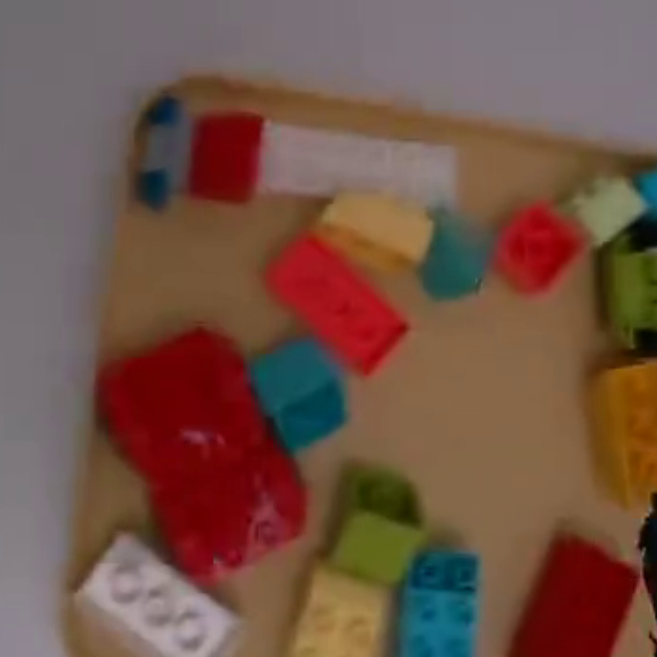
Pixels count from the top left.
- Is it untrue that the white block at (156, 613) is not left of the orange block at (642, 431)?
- yes
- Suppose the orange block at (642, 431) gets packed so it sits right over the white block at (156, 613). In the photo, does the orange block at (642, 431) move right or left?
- left
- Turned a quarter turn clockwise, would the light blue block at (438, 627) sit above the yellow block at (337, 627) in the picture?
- no
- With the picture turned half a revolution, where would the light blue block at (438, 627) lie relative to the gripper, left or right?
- left
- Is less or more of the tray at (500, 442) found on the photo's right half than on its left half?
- more
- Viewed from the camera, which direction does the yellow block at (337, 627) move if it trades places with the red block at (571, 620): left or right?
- right
